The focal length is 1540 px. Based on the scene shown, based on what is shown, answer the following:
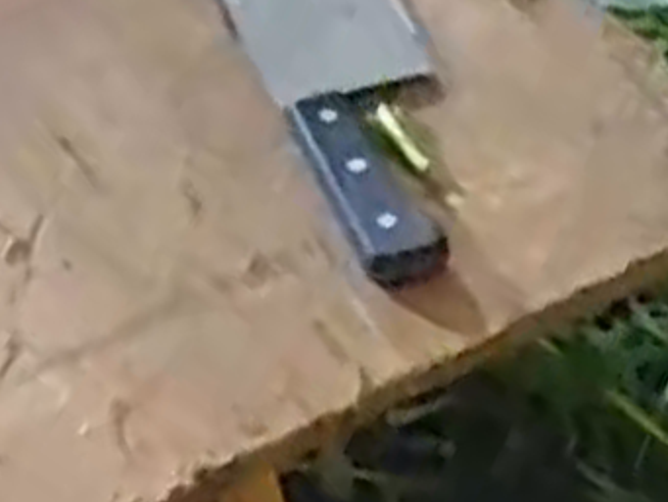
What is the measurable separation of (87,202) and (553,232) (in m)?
0.180

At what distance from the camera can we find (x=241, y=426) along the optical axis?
513mm

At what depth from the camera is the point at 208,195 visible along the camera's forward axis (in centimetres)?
59.2

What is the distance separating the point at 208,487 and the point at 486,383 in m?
0.230

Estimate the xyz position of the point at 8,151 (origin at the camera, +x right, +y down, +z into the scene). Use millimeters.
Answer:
(-129, -39, 619)

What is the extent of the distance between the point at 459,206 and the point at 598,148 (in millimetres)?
61

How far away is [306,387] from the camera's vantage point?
1.707ft

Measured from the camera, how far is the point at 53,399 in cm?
53.3

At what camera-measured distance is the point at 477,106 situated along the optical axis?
61.5 centimetres

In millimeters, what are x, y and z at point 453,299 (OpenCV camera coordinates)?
(42, 17, 540)

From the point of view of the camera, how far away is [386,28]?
0.645 m

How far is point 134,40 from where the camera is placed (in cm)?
65.7

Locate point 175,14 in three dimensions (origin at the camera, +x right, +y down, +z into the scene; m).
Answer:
(-0.068, -0.101, 0.666)

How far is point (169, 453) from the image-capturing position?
513 mm

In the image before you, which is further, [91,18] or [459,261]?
[91,18]

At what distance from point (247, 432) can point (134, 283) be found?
8.7cm

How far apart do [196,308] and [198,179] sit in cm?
6.3

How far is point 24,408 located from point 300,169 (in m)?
0.138

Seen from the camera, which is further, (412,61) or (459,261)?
(412,61)

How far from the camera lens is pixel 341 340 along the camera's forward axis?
530 millimetres
